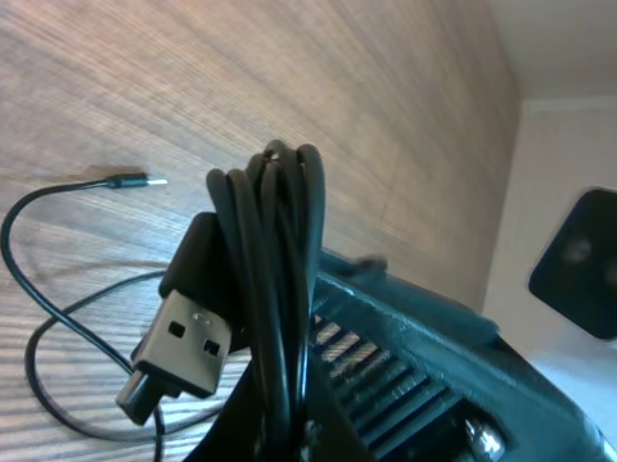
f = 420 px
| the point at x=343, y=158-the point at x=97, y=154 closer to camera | The point at x=97, y=154. |
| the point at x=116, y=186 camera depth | 22.3cm. |
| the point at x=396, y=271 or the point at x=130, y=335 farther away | The point at x=396, y=271. |
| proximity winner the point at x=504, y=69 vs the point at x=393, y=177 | The point at x=393, y=177. |
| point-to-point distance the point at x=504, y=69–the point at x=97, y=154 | 73.0cm. |
